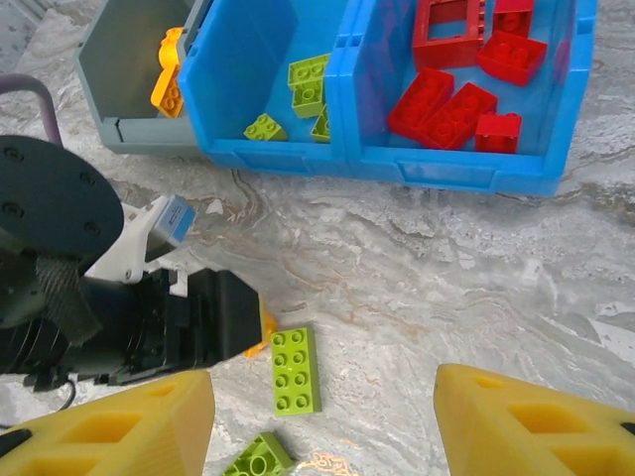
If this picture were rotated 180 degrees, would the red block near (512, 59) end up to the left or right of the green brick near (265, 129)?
left

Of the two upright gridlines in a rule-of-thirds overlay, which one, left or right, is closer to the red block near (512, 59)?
right

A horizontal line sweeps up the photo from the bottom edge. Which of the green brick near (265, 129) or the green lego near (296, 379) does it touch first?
the green lego

